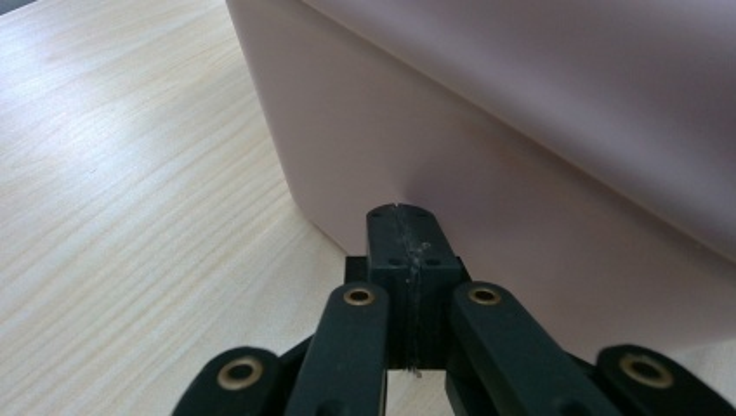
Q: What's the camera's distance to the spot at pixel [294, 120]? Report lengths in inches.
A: 5.0 inches
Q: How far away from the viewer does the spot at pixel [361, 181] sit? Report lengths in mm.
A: 122 millimeters
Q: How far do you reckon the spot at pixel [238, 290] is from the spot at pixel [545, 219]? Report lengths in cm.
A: 14.5 centimeters
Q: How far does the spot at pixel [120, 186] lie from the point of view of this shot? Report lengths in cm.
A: 20.9 centimeters
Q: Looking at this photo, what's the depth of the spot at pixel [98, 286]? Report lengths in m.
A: 0.178 meters
